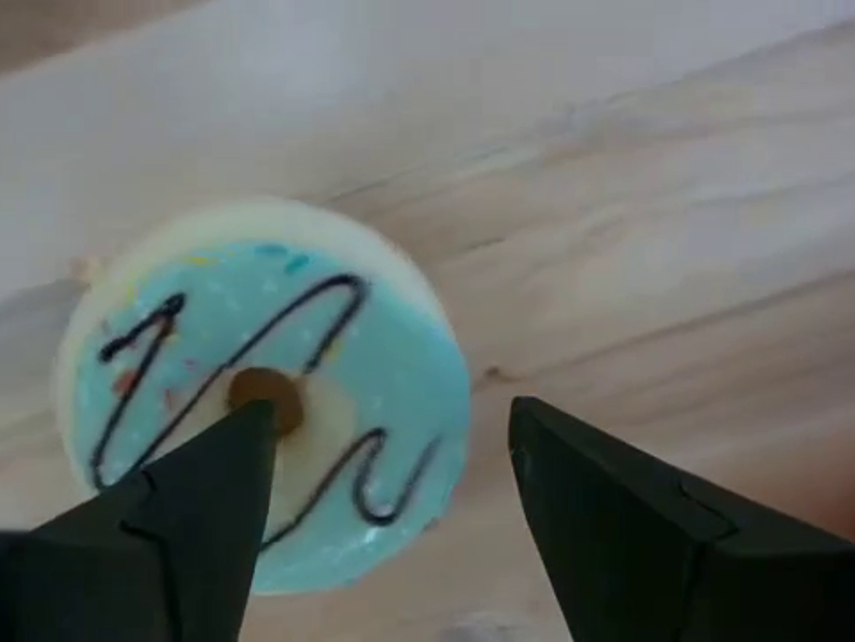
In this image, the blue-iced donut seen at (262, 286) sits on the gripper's left.
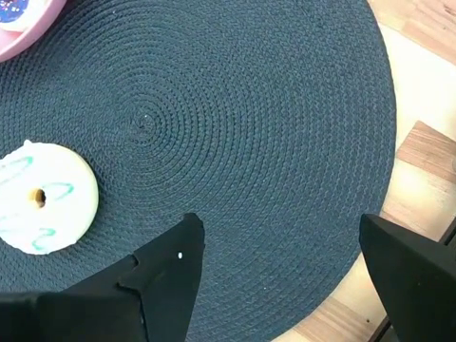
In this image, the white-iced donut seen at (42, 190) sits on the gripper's left.
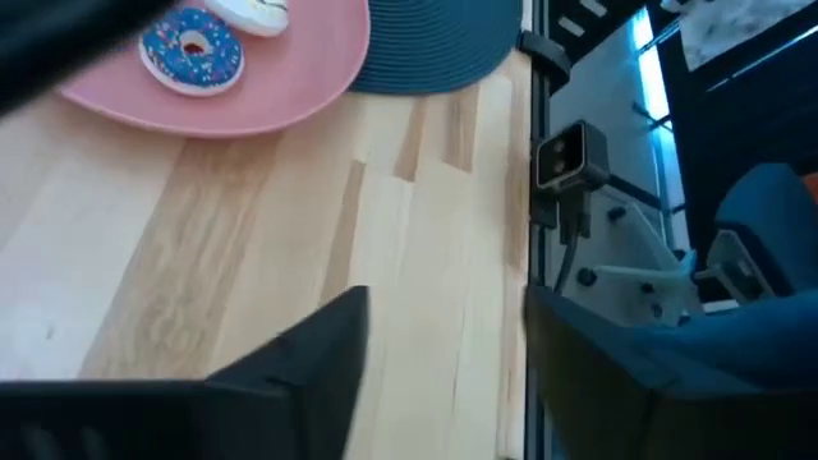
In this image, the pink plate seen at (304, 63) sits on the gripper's left.
